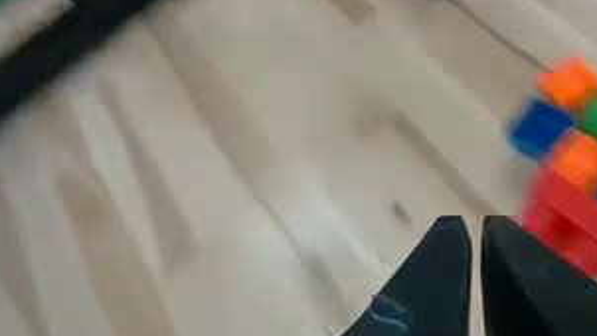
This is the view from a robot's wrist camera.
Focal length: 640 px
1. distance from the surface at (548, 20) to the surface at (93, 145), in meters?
about 0.403m
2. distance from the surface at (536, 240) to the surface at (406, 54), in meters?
about 0.413m
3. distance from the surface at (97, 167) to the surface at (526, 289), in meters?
about 0.551m
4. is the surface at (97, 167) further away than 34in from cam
no
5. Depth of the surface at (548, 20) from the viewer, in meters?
about 0.440m
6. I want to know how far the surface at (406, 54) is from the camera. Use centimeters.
about 48.8cm
